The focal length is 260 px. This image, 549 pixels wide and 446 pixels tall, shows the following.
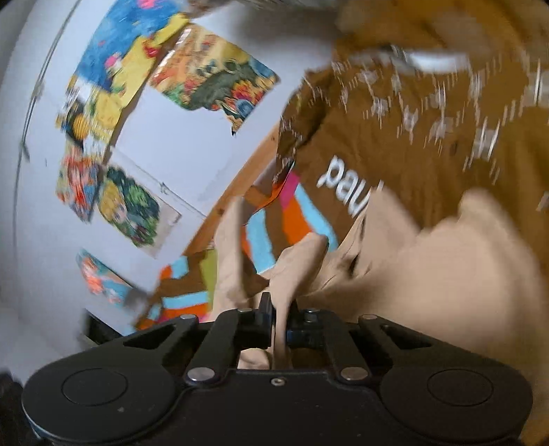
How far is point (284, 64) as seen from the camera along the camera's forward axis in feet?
2.271

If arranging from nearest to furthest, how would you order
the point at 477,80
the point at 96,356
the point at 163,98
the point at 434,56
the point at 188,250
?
the point at 96,356
the point at 477,80
the point at 434,56
the point at 163,98
the point at 188,250

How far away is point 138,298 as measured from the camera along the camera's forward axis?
1.130 metres

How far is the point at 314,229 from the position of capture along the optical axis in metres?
0.517

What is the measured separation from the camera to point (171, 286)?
769 millimetres

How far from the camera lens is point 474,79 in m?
0.187

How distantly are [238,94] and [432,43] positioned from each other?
58.2 cm

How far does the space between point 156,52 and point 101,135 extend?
0.376 m

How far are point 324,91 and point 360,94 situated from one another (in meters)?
0.125

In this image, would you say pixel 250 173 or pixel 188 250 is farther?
pixel 188 250

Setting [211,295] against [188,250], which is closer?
[211,295]

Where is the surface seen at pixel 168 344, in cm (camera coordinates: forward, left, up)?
(6.8, 3.2, -3.6)

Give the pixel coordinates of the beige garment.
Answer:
[432, 260]

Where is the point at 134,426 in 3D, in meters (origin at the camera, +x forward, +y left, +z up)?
(0.033, 0.027, -0.038)

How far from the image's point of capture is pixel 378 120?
1.344 ft

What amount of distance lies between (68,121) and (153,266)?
75.1 centimetres

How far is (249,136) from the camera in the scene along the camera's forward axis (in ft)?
2.624

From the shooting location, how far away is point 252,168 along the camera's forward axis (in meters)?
0.772
